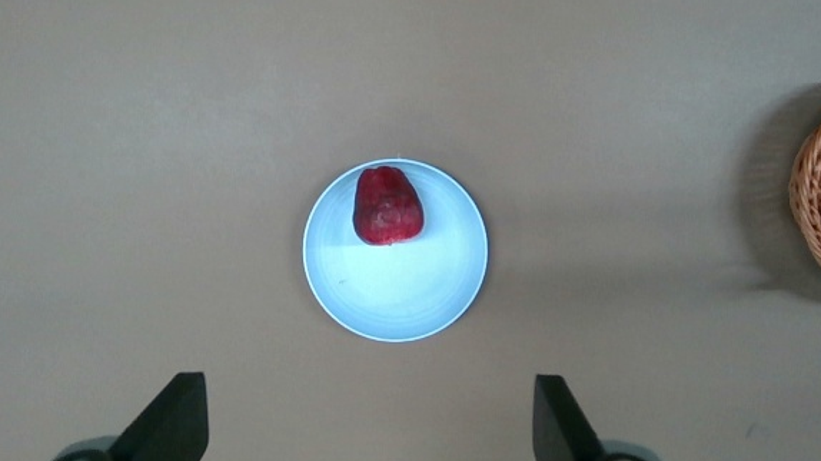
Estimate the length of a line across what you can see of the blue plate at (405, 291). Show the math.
Physical size ≈ 19.8 cm
Opposite edges: (303, 250), (487, 250)
Apparent size = 487 - 303 = 184 px
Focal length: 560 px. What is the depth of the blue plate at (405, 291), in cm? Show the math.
Distance = focal length × physical size / apparent size = 560 × 19.8 / 184 = 60.3 cm
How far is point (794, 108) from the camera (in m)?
0.610
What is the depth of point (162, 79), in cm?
60.6
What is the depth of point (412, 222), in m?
0.537
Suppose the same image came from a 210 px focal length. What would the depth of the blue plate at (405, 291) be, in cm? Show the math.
Distance = focal length × physical size / apparent size = 210 × 19.8 / 184 = 22.6 cm
